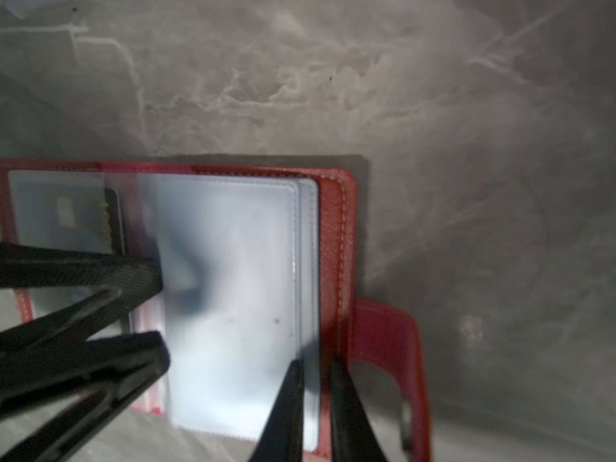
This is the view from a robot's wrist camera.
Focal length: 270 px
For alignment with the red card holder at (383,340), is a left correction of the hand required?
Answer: No.
